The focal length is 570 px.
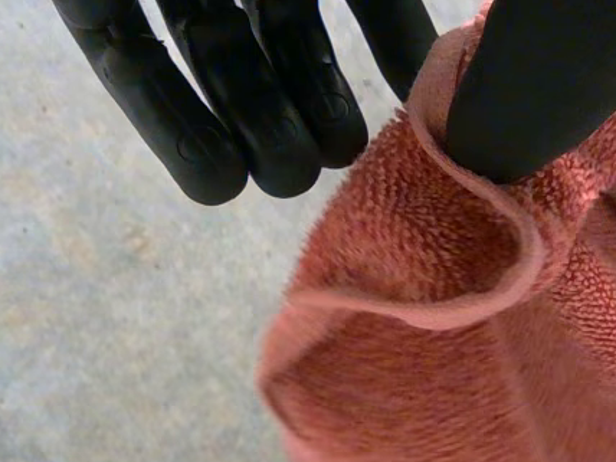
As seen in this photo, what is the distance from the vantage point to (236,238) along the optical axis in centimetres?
65.0

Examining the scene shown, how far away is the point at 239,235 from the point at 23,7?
1.095ft

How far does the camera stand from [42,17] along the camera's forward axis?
2.005ft

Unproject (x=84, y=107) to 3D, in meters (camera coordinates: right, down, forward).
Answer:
(-0.241, -0.134, 0.620)

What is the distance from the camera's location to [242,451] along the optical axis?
25.82 inches

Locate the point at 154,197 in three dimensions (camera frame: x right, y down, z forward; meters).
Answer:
(-0.168, -0.037, 0.634)

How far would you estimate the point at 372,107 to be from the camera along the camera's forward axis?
679 mm

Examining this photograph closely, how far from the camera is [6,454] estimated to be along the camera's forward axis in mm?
613

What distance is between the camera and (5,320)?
0.610m

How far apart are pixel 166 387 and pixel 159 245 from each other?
6.17 inches

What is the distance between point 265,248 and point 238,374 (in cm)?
14.6

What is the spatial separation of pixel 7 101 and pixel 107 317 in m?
0.251

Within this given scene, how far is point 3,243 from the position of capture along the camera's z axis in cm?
60.9

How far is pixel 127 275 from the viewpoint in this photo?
0.630 m

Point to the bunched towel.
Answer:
[531, 402]
